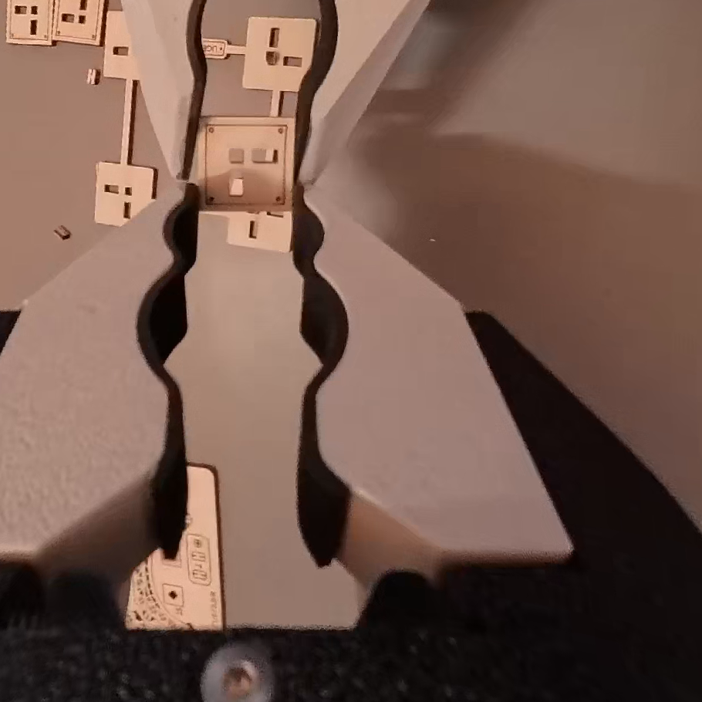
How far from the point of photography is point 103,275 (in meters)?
0.097

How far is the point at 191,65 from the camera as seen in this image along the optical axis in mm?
119

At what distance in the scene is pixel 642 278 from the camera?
21.6 cm

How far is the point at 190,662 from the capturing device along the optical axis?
0.178 ft

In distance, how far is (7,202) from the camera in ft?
0.802

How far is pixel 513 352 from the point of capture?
0.095m

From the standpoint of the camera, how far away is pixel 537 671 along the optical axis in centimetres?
6.0
